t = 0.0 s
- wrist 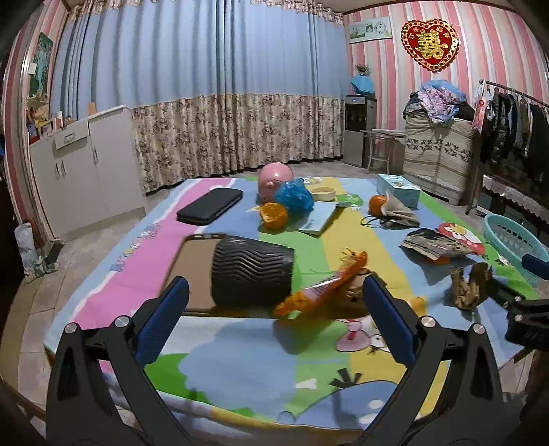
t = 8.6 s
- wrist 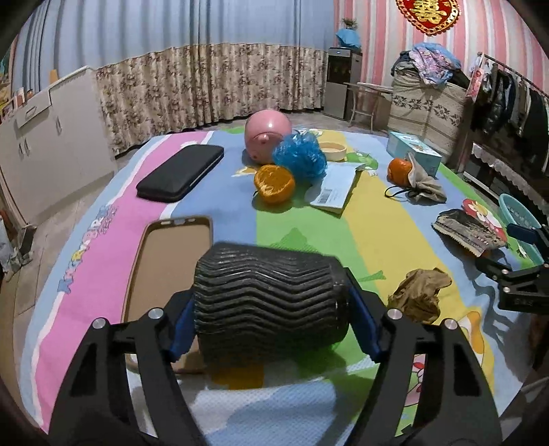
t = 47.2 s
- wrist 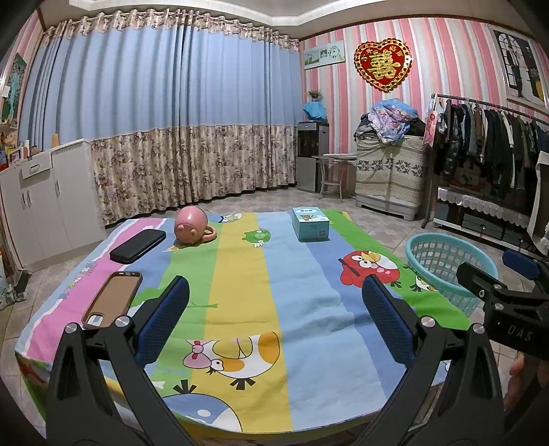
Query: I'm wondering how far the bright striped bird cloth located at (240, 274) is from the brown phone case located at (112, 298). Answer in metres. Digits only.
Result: 0.24
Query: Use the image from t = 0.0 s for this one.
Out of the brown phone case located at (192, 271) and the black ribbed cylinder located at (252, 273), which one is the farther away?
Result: brown phone case
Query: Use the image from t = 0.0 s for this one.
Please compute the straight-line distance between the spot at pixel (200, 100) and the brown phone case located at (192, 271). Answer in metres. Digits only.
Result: 2.24
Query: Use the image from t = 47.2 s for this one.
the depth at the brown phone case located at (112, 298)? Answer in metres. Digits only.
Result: 0.26
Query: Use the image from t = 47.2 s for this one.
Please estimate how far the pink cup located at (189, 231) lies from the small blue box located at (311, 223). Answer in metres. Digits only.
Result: 0.27
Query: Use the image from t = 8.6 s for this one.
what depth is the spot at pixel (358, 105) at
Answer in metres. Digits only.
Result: 2.34
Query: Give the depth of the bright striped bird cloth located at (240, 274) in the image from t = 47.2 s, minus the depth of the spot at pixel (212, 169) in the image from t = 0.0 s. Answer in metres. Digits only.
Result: -1.98
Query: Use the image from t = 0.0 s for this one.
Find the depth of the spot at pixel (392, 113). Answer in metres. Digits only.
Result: 2.32
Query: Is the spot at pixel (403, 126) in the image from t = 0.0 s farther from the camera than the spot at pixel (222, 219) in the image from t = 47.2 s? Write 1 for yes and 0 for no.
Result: 1
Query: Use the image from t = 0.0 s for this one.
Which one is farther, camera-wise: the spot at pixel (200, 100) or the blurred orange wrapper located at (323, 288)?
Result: spot at pixel (200, 100)
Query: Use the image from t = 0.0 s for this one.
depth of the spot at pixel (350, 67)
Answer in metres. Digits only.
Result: 2.56
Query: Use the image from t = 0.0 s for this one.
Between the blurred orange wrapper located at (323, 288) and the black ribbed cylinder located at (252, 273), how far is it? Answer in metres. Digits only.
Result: 0.06
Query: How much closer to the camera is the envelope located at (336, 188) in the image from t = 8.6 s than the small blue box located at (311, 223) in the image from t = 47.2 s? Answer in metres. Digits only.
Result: 0.23
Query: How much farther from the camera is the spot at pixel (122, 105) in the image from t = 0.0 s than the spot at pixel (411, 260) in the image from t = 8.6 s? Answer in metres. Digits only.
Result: 0.93
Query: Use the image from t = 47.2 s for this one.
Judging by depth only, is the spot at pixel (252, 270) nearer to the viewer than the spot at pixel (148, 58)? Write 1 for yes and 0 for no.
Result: 1
